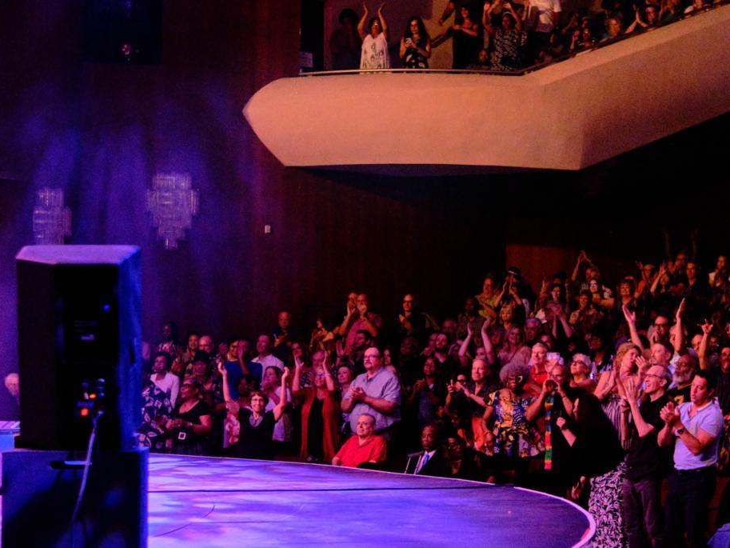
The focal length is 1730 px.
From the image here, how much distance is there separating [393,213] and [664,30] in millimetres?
3245

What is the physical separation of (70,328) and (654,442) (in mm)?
4249

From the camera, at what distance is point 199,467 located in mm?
9432

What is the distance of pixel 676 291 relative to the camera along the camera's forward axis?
11.2 meters

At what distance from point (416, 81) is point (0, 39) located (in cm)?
306

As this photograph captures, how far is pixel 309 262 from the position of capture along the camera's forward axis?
47.4ft

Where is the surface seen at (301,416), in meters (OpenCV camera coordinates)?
(-0.41, 0.94, 11.52)

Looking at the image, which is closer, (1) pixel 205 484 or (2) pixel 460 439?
(1) pixel 205 484

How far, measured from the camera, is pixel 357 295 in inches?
514

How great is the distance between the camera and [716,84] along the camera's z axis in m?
12.4

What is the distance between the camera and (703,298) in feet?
36.7

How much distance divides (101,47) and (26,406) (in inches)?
361

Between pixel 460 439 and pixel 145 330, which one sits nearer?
pixel 460 439

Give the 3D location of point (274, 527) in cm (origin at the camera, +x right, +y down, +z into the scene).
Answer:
(-32, 92, 632)

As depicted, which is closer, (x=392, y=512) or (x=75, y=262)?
(x=75, y=262)

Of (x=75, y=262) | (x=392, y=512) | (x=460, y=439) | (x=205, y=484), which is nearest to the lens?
(x=75, y=262)

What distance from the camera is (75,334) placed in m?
4.72

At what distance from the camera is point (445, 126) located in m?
12.8

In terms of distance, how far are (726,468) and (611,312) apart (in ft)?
11.3

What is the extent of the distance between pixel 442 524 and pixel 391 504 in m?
0.69

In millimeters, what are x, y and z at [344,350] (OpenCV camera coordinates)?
(-138, 521, 11925)

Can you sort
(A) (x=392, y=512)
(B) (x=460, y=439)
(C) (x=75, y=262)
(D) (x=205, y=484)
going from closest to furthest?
(C) (x=75, y=262)
(A) (x=392, y=512)
(D) (x=205, y=484)
(B) (x=460, y=439)

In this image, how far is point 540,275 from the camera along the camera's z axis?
1561cm
